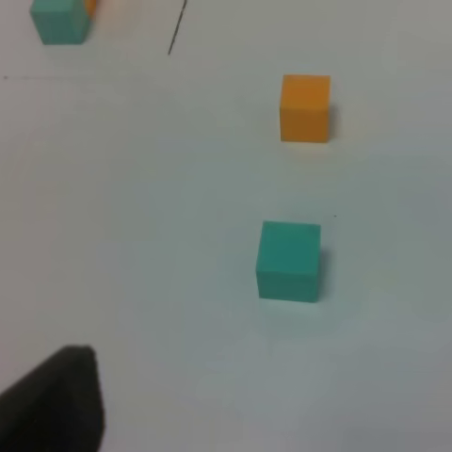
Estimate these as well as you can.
Can the hand, opened 3 inches, get around the orange cube at (305,109)? (yes/no)
Answer:
yes
Which one is closer to the lens, the teal cube at (289,260) or the orange cube at (305,109), in this image?
Answer:
teal cube
